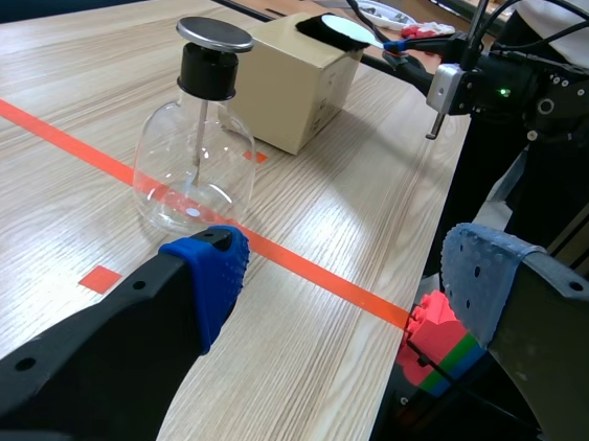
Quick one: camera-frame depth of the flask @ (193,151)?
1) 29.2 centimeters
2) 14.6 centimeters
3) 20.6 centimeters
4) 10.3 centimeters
1)
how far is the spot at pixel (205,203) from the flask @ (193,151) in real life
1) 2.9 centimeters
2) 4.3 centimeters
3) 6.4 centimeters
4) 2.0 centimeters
2)
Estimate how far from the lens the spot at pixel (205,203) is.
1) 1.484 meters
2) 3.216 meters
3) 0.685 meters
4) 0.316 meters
4)
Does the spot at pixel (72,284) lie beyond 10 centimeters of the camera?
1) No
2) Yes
2)
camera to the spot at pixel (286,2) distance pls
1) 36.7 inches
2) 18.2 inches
1)
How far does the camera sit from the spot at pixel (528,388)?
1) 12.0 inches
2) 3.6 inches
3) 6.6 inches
2)
